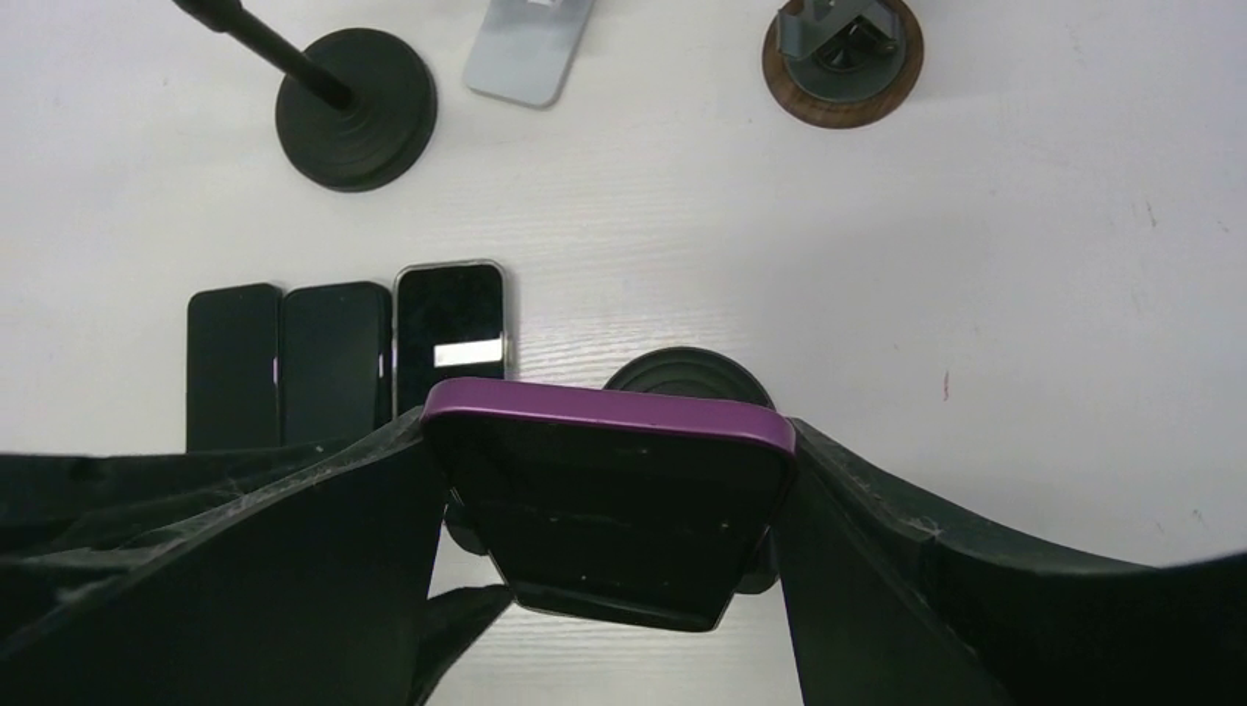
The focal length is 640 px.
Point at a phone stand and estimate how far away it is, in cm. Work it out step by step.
Location: (859, 52)
Edge pixels: (763, 63), (921, 63)
Size in the image = 921 - 763 = 158 px
True size ~ 9.1 cm
Distance = focal length * true size / size in the image = 640 * 9.1 / 158 = 36.9 cm
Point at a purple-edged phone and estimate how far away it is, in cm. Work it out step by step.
Location: (621, 486)
Edge pixels: (455, 492), (770, 522)
Size in the image = sqrt((770 - 455)**2 + (522 - 492)**2) = 316 px
True size ~ 6.8 cm
Distance = focal length * true size / size in the image = 640 * 6.8 / 316 = 13.8 cm
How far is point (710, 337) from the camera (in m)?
0.378
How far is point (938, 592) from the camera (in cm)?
7.0
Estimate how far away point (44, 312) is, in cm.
45.3
